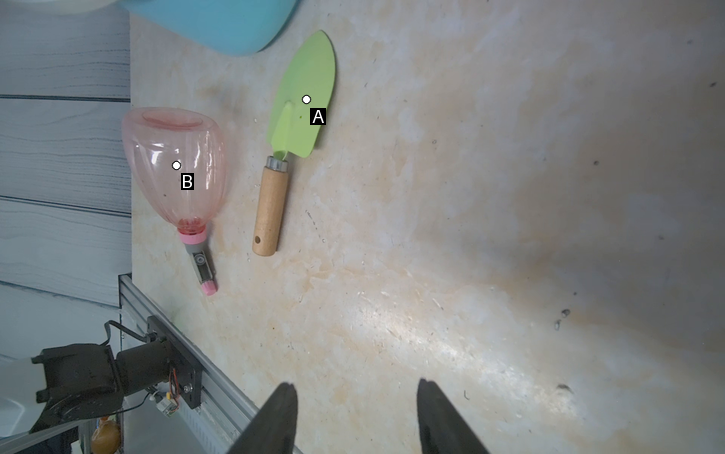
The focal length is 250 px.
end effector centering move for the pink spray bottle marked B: Left: 17.3 centimeters, then up: 4.0 centimeters
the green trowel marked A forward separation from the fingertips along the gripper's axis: 17.2 centimeters
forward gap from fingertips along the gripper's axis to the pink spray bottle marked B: 17.9 centimeters
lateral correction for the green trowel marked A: Left: 4.4 centimeters
